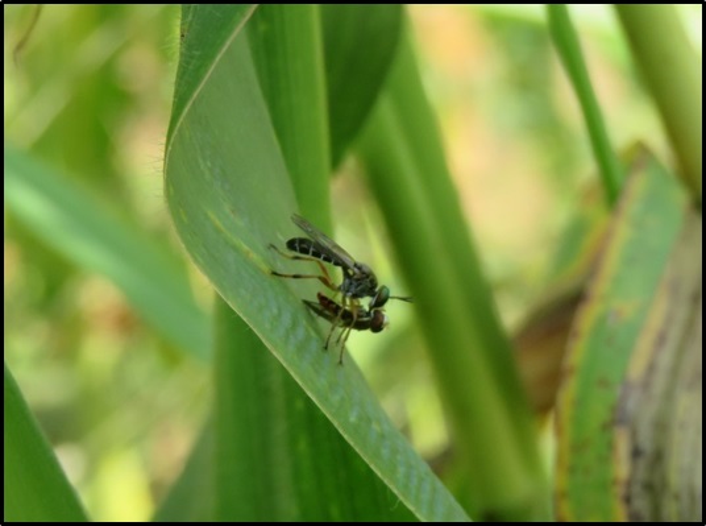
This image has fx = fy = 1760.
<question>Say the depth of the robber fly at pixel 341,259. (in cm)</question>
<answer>Approximately 17 centimeters.</answer>
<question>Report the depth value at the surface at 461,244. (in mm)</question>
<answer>It's about 223 millimeters away.</answer>
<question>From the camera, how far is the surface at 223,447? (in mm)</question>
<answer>It's roughly 187 millimeters from the lens.</answer>
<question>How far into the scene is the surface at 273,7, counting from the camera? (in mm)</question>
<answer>The surface at 273,7 sits about 182 millimeters away.</answer>
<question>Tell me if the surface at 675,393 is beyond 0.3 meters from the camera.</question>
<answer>No</answer>
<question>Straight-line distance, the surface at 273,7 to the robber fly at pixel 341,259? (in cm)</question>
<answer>About 3 centimeters apart.</answer>
